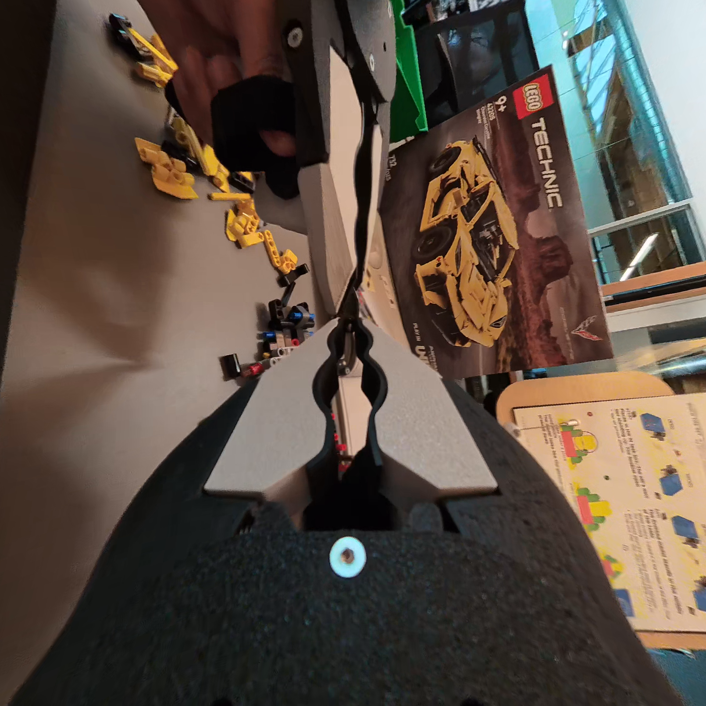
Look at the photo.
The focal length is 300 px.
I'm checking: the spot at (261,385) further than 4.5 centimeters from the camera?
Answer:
Yes
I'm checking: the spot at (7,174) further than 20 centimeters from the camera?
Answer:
No
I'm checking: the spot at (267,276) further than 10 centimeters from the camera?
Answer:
Yes
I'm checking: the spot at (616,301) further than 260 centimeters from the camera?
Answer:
No
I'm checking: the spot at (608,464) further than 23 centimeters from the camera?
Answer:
Yes
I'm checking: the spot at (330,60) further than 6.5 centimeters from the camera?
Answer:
Yes
